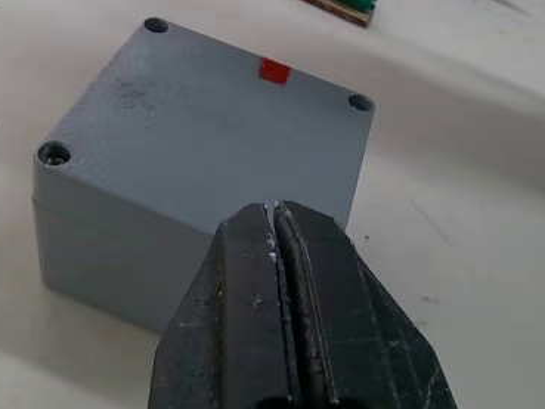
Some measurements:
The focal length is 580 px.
Prompt: I'd like the distance from the camera to pixel (336,53).
Response: Maybe 29.0 cm.

Prompt: Is the gap between the camera and pixel (492,130) smaller than 70 cm? Return a boolean.
Response: True

Prompt: Checking: how far is pixel (192,328) from my camera right now?
Response: Depth: 6.9 cm.

Prompt: Tell me the distance from the viewpoint to pixel (117,248).
Response: Approximately 14.7 cm.

